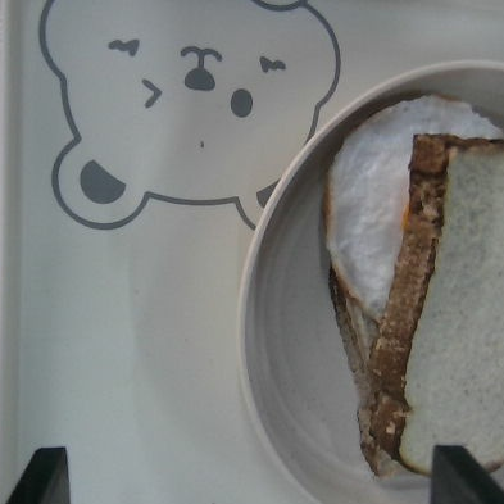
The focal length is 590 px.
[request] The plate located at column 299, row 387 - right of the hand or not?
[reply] Yep
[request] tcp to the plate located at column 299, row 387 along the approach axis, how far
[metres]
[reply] 0.09 metres
